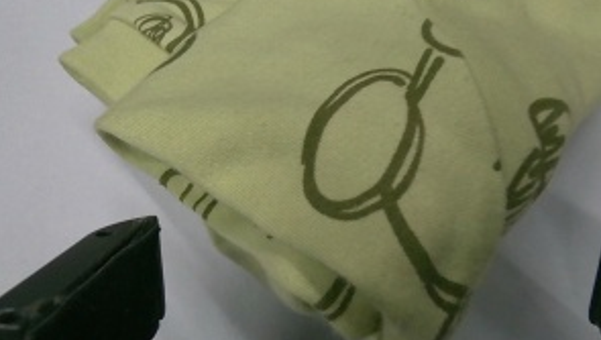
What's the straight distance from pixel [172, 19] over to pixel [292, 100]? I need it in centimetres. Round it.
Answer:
7
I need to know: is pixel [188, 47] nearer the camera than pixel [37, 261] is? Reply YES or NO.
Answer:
YES.
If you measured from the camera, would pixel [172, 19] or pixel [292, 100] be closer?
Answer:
pixel [292, 100]
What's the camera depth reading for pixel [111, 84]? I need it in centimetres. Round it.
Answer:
13
